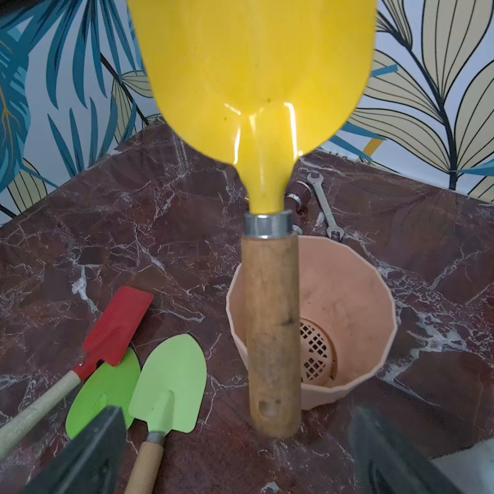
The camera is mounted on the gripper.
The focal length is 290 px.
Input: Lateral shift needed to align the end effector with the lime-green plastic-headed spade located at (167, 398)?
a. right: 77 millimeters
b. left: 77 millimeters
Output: b
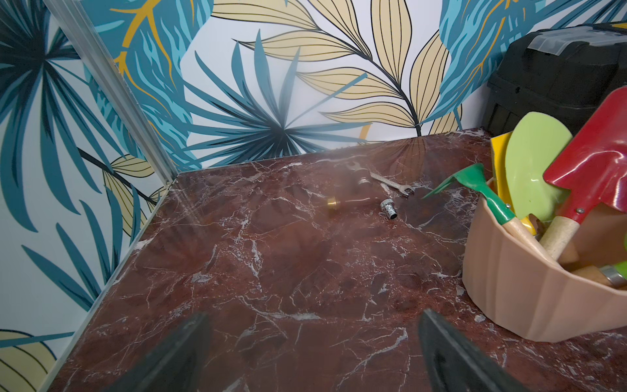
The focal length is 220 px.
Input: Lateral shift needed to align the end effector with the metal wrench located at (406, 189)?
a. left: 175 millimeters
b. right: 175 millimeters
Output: b
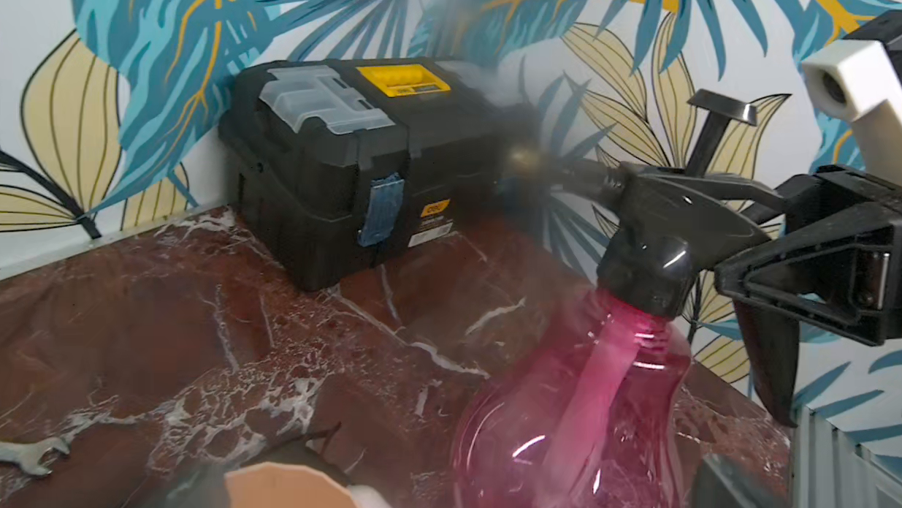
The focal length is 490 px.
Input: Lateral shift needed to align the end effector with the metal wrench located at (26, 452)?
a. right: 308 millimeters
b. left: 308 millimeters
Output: b
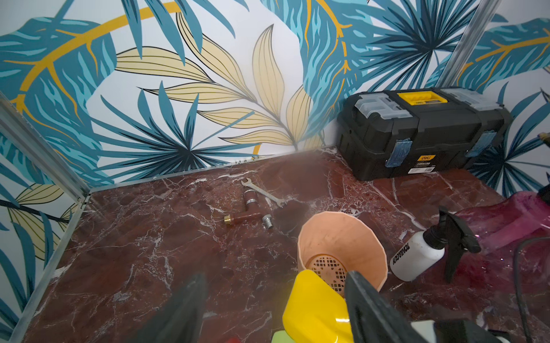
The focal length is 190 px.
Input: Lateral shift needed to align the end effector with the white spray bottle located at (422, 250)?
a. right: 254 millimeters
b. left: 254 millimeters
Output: a
